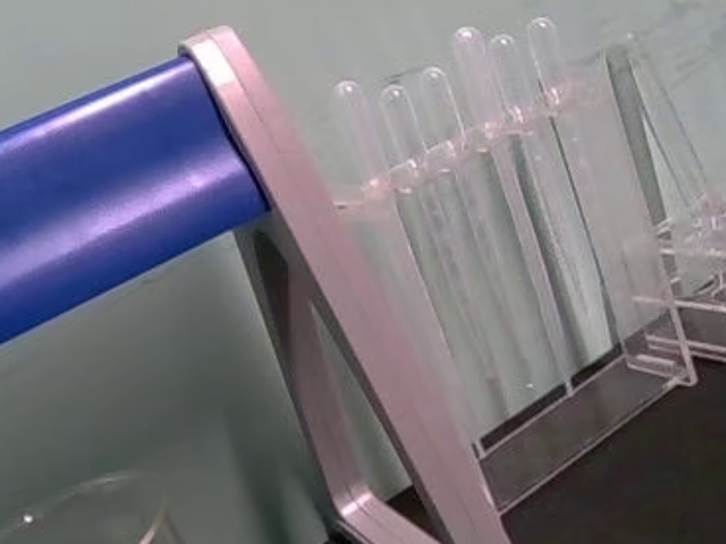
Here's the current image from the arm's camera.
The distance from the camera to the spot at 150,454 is 43.6cm.
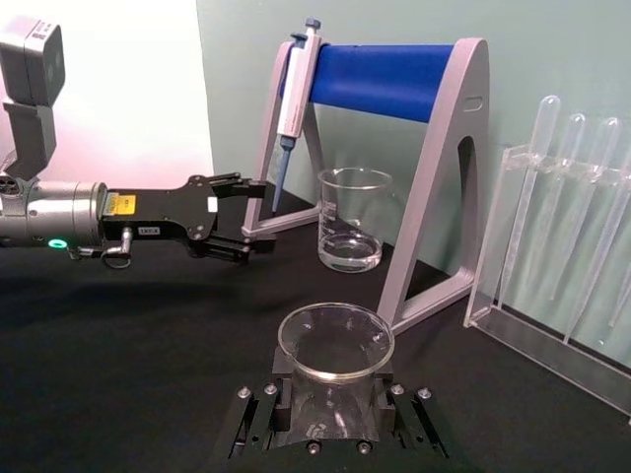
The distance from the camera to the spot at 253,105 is 80.1cm.
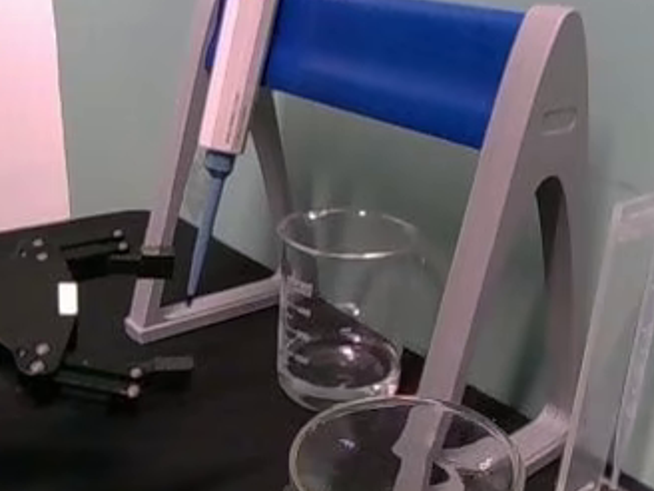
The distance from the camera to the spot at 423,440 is 16.5cm.
